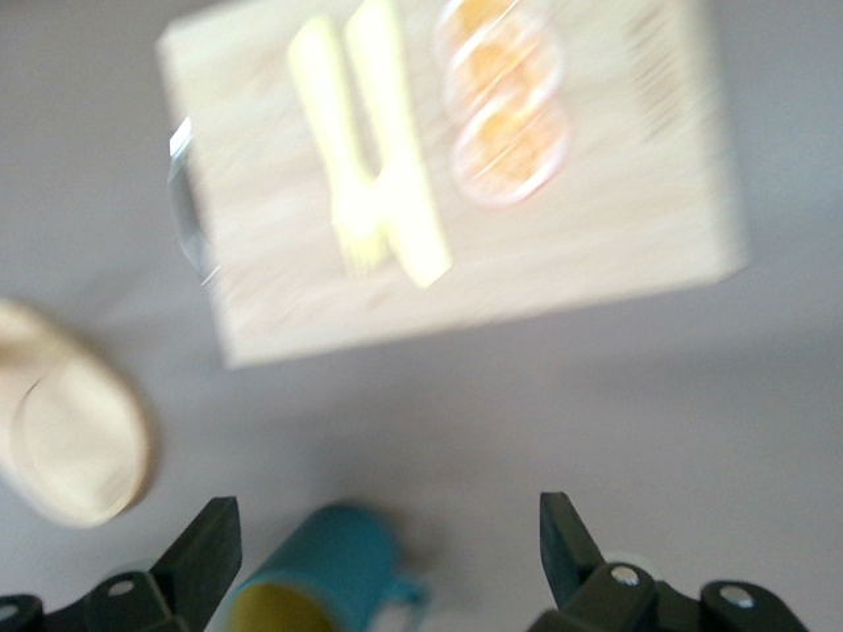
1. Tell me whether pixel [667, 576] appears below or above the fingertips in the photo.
below
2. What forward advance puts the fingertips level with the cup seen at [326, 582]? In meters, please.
0.108
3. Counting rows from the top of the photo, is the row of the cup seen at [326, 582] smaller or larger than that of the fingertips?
larger
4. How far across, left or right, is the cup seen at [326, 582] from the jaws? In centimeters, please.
left 4.3
